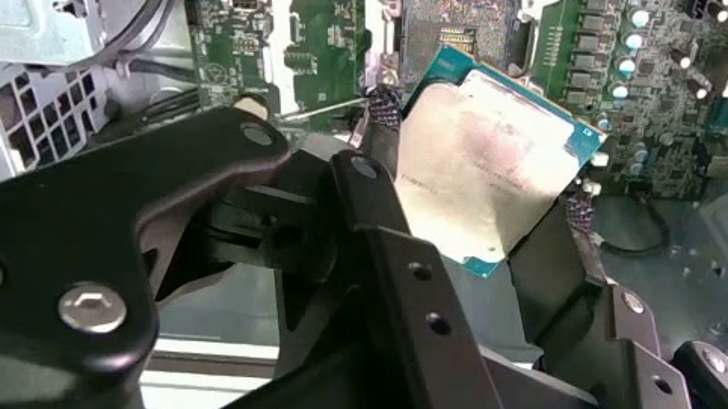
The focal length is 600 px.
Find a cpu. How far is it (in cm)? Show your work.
Location: (490, 168)
Edges: (403, 119), (548, 209)
Span in pixels = √((548 - 403)² + (209 - 119)²) = 171 px
Actual span ≈ 4.2 cm
Depth = focal length × actual span / span in pixels = 600 × 4.2 / 171 = 14.7 cm
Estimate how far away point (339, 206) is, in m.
0.101
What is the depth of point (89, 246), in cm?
7.1
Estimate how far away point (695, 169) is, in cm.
36.0
